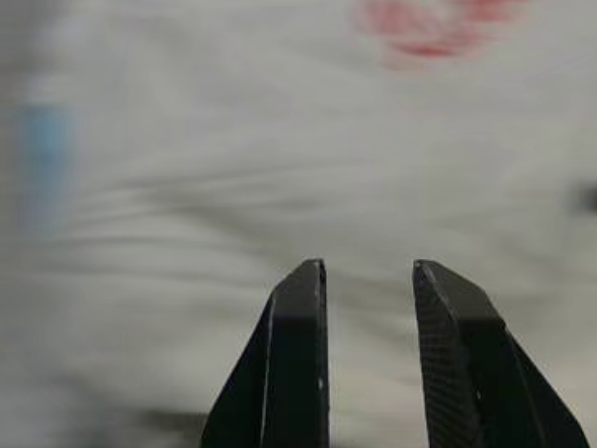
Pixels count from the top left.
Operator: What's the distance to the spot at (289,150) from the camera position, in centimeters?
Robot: 29.5
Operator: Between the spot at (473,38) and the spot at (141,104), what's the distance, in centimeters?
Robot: 16.6
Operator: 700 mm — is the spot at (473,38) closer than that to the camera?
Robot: yes
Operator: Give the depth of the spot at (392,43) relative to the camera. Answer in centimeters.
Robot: 32.5
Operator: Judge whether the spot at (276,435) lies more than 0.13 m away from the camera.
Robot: no
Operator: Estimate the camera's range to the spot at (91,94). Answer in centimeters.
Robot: 33.4
